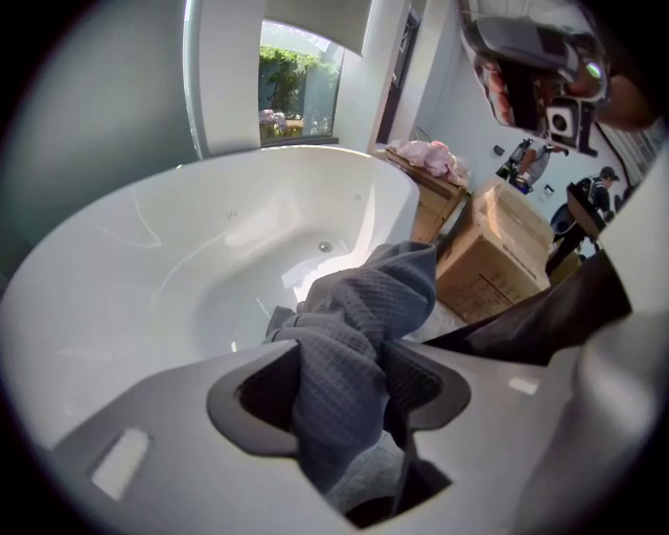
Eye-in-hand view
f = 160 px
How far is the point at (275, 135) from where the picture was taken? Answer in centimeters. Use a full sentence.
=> Looking through the camera, the point at (275, 135) is about 86.9 centimeters away.
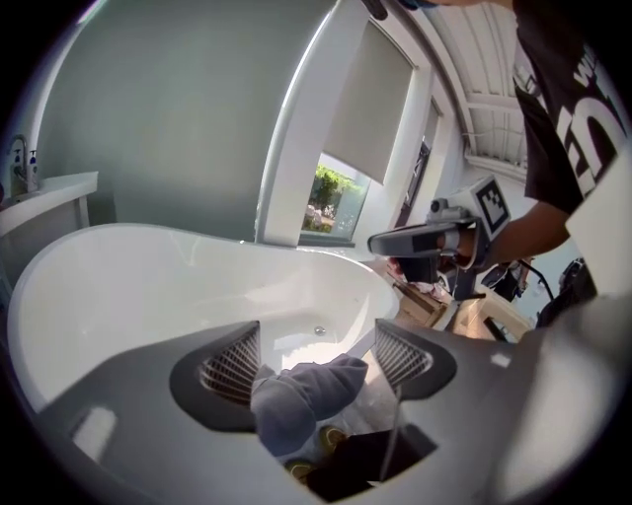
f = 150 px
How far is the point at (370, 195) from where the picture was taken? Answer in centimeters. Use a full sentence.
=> Looking through the camera, the point at (370, 195) is about 137.7 centimeters away.
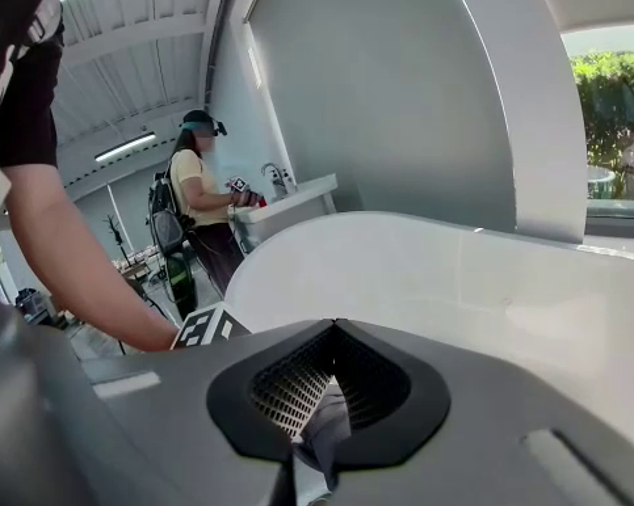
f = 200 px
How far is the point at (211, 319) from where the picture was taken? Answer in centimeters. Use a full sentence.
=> Looking through the camera, the point at (211, 319) is about 19.6 centimeters away.
